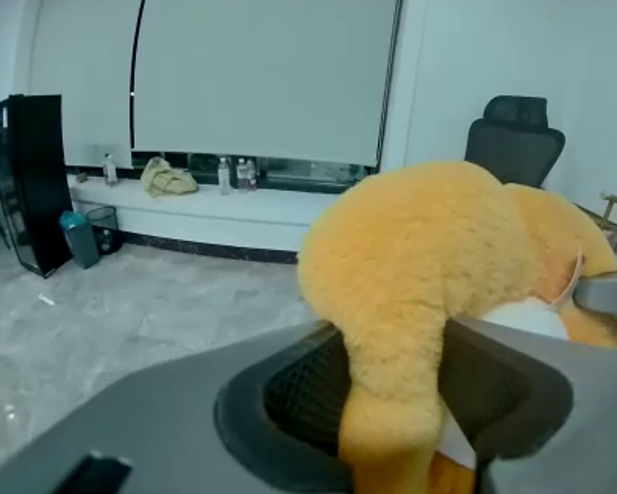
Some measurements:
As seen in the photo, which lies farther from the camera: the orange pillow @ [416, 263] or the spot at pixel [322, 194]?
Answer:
The farther one is the spot at pixel [322, 194].
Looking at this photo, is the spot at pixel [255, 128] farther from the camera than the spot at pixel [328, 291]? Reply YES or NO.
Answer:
YES
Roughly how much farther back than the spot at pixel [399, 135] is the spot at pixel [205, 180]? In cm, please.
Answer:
It's 54.7 cm farther away.
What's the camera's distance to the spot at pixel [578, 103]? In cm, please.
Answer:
That's 54.7 cm.
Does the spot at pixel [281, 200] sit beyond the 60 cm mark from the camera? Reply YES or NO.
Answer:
YES
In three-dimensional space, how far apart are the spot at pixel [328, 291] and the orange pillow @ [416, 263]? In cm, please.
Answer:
Somewhere around 3.2 cm.
